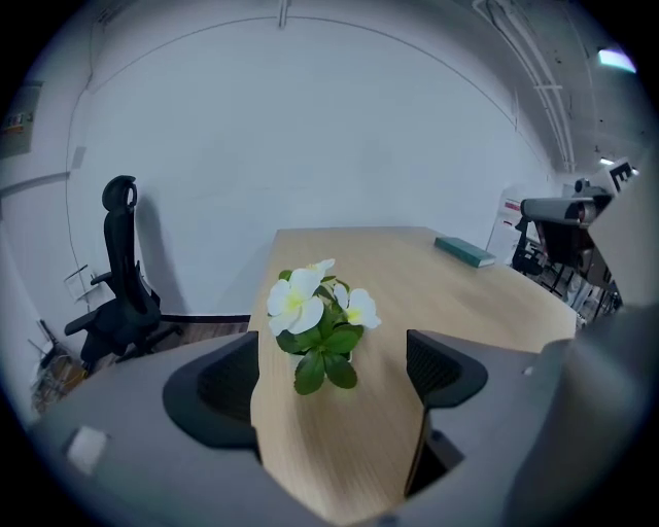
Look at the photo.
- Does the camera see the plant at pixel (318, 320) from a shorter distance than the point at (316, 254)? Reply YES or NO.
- YES
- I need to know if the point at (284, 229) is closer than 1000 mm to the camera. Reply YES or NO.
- YES
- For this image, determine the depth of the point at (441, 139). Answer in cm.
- It's roughly 76.6 cm from the lens.
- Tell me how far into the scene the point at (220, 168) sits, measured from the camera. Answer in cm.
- Roughly 61.7 cm from the viewpoint.
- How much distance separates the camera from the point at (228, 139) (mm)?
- The camera is 562 mm from the point at (228, 139).
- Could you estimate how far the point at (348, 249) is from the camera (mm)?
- Estimated at 569 mm.
